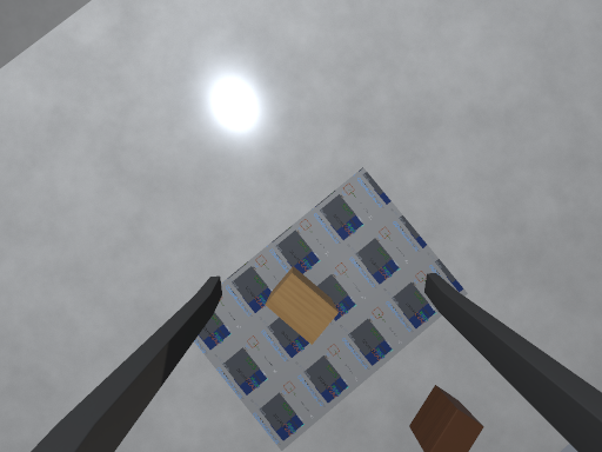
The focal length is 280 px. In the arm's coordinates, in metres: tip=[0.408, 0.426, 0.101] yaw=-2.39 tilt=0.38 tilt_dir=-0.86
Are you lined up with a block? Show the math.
Block: at (302, 305)
Going straight down, the gripper lands at: (311, 260)
Error right in the picture ≈ -0.009 m
Error up in the picture ≈ -0.031 m
Picture right, in the arm's axes = (cos(yaw), sin(yaw)) = (cos(-2.39), sin(-2.39)) = (-0.731, -0.683)
Picture up, in the arm's axes = (-sin(yaw), cos(yaw)) = (0.683, -0.731)
Move = error right · picture right + error up · picture up = -0.009 · (-0.731, -0.683) + (-0.031) · (0.683, -0.731) = (-0.015, 0.029) m
Goal = tip + move = (0.408, 0.426) + (-0.015, 0.029) = (0.393, 0.455) m
Length of the move = √((-0.015)² + 0.029²) = 0.033 m
Lined up (within 0.02 m)? 0.033 ≥ 0.02, so no
